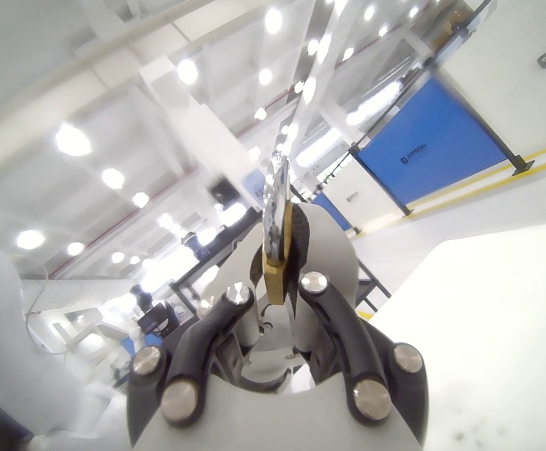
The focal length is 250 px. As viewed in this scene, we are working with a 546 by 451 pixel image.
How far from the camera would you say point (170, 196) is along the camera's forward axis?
562.7 cm

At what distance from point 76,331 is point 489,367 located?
7.066m

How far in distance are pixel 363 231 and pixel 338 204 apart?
0.627 m

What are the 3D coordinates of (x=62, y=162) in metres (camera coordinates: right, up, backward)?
(-2.842, 0.852, -3.443)

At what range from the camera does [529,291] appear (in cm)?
32.7

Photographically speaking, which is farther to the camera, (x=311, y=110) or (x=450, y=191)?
(x=311, y=110)

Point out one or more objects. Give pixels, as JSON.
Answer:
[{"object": "lock", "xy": [274, 277]}]

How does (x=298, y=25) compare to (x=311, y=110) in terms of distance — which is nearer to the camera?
(x=298, y=25)

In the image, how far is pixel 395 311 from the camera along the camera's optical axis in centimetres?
57.5

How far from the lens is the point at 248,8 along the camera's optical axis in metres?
2.964

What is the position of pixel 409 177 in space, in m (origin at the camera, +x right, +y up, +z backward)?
(1.645, 0.585, -2.980)

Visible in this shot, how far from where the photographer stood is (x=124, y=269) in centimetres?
638.8

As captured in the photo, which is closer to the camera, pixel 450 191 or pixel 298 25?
pixel 450 191

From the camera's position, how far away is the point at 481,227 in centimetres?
175.8

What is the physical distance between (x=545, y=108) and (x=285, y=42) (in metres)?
3.814

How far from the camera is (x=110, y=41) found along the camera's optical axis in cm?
264.0

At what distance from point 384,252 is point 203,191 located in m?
4.208

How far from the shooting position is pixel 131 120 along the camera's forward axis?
362.0cm
